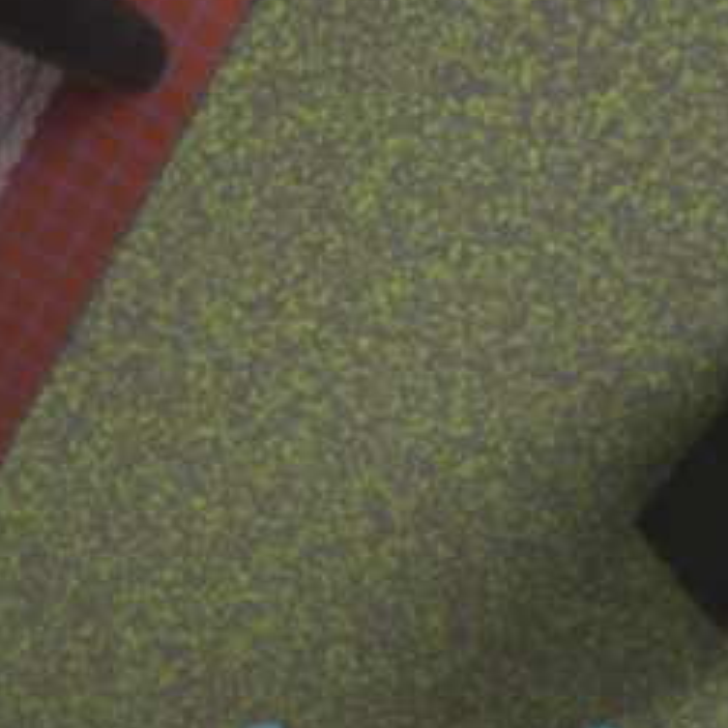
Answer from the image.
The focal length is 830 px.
Pixel [175, 62] has a depth from the camera of 0.92 m.
A string stretched from pixel [622, 285] to pixel [569, 619] would measure 0.10 m.
Between pixel [622, 285] and pixel [18, 407], the one more in the foreground is pixel [622, 285].
The distance from the camera to pixel [598, 471] is 0.23 m.
